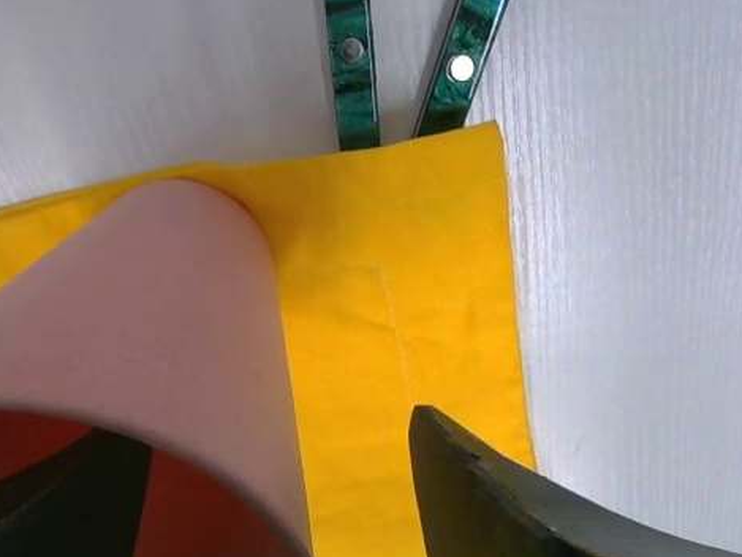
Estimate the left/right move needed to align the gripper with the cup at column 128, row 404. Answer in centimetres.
1.8 cm to the left
